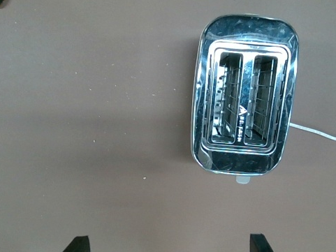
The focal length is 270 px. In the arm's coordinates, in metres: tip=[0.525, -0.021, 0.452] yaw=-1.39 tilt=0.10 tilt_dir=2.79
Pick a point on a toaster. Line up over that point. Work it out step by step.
Toaster: pixel (244, 112)
Spot straight below the gripper: (191, 127)
Offset right in the image: about 0.088 m
Offset up in the image: about 0.050 m
Image right, in the arm's axes = (cos(yaw), sin(yaw)) = (cos(-1.39), sin(-1.39)) = (0.180, -0.984)
Image up, in the arm's axes = (-sin(yaw), cos(yaw)) = (0.984, 0.180)
Move = offset right * image right + offset up * image up = 0.088 * (0.180, -0.984) + 0.050 * (0.984, 0.180) = (0.065, -0.078) m
New position = tip + move = (0.525, -0.021) + (0.065, -0.078) = (0.590, -0.099) m
Length of the move = sqrt(0.065^2 + (-0.078)^2) = 0.102 m
Lined up already (within 0.02 m)? 0.102 >= 0.02, so no
